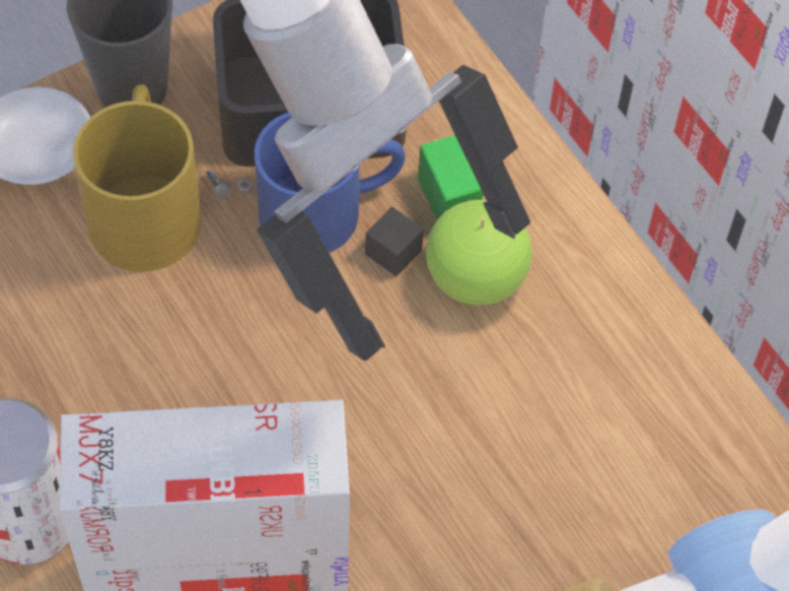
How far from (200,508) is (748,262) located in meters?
0.762

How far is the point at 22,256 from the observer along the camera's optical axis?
1.420 meters

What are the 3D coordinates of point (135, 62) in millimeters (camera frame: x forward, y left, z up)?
(1414, 187, 169)

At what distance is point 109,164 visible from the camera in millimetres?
1423

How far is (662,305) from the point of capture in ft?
4.639

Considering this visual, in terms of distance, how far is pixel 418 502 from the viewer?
133.1cm

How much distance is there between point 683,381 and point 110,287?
415mm

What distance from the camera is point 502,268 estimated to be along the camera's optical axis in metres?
1.359

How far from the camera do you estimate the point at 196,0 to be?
247.0 centimetres

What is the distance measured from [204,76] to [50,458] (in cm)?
40.6

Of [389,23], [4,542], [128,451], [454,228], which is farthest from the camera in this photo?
[389,23]

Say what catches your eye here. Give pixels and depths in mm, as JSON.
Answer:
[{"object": "bolt", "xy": [219, 187], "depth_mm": 1438}, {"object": "cup", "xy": [123, 59], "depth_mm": 1407}]

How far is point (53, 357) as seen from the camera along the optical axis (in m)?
1.380

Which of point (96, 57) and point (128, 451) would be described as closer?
point (128, 451)

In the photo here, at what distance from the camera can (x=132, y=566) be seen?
118.8 cm

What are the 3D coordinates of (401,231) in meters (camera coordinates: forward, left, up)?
(1.404, -0.005, 0.046)

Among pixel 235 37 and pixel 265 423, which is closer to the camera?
pixel 265 423

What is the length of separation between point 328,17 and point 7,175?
1.705 feet
